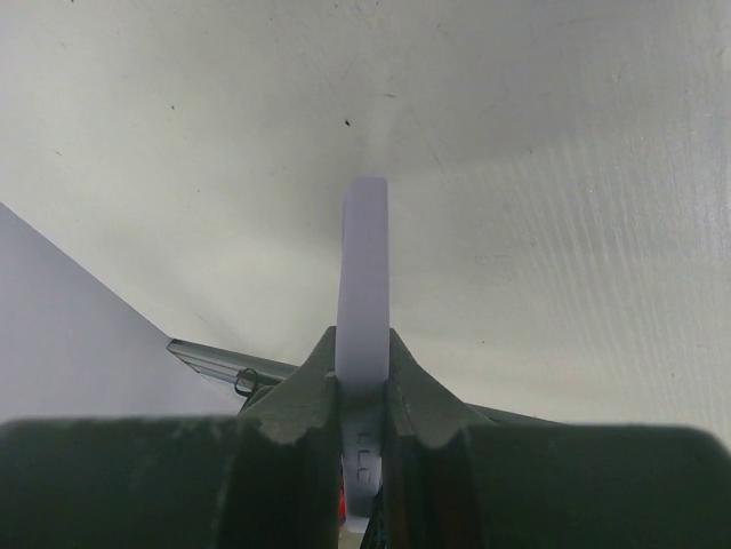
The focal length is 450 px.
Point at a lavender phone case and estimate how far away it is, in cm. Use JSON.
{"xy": [364, 263], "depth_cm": 10.2}
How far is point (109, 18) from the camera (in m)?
0.18
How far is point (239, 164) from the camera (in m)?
0.22
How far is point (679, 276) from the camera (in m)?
0.15
